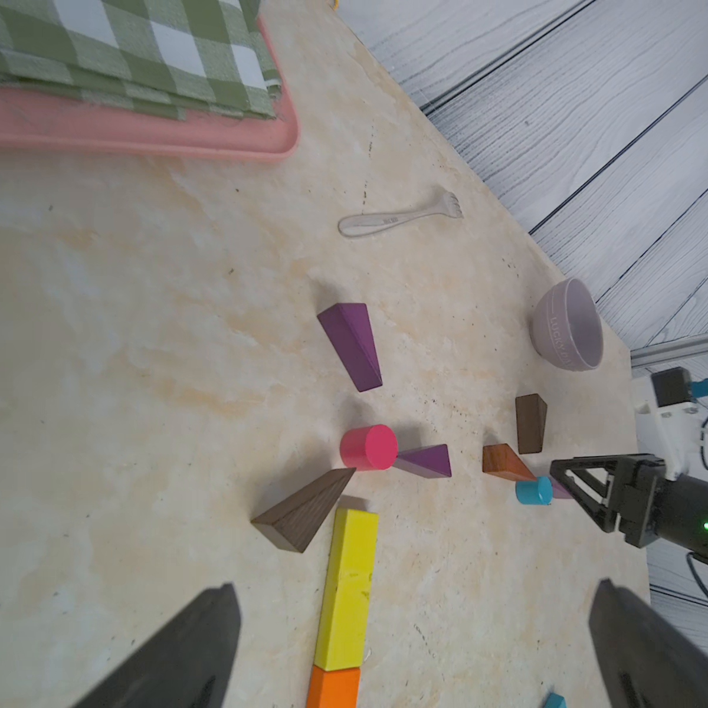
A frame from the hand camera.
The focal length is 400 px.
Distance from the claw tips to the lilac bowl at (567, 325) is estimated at 44 cm.
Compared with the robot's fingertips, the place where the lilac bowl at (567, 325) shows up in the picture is higher.
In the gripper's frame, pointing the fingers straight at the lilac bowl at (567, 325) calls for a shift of 19 cm right and 8 cm down.
